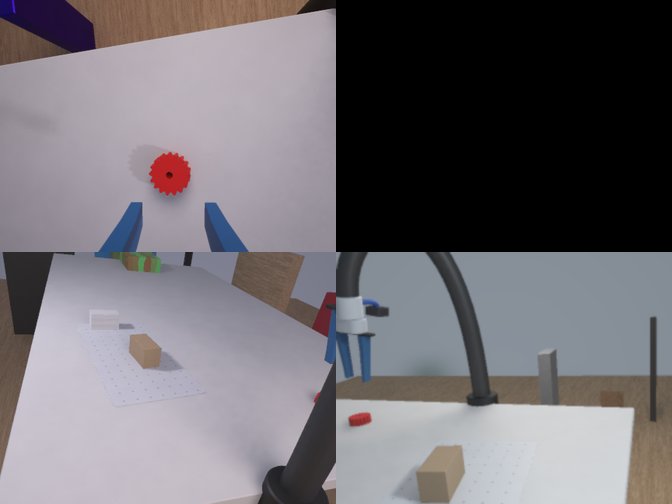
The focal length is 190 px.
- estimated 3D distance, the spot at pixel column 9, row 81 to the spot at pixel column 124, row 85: 198 mm
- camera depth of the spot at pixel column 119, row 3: 1235 mm
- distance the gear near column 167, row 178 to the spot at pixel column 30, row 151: 234 mm
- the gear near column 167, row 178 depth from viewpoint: 252 mm
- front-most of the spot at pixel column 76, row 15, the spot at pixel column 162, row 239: The spot at pixel column 162, row 239
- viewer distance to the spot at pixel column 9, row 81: 312 mm
